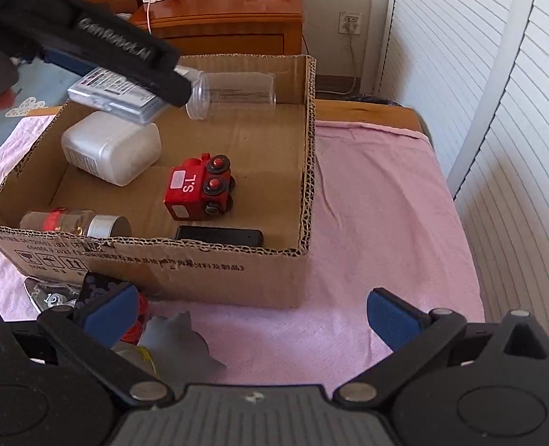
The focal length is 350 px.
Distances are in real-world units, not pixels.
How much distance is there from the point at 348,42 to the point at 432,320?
53.12 inches

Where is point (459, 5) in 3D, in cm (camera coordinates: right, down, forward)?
(40.9, -46.1, 58.2)

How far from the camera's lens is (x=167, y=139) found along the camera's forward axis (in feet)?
1.153

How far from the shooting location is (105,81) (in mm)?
217

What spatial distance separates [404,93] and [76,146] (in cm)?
101.7

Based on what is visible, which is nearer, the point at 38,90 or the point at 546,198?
the point at 546,198

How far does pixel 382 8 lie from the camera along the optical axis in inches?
42.05

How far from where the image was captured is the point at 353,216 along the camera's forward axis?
30.7cm

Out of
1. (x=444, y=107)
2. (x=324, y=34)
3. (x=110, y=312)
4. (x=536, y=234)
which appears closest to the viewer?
(x=110, y=312)

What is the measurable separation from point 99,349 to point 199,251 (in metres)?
0.126

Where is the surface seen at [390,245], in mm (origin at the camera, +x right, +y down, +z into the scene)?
(97, 19, 287)

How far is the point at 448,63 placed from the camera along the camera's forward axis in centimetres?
69.2

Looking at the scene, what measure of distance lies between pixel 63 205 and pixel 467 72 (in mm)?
740

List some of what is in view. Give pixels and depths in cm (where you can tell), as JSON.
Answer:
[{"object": "nightstand", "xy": [228, 18], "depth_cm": 77.3}, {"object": "cardboard box", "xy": [190, 261], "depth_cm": 20.4}, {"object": "cloth-covered bench", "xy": [385, 213], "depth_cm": 30.8}, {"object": "spice jar", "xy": [76, 224], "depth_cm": 23.2}, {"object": "toy train", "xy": [202, 187], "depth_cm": 27.0}, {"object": "remote", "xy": [219, 236]}]

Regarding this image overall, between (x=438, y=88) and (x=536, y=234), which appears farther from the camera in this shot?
(x=438, y=88)

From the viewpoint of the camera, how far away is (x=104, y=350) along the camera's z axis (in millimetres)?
68

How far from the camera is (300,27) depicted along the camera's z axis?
31.60 inches

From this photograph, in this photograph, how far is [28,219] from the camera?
0.236 meters
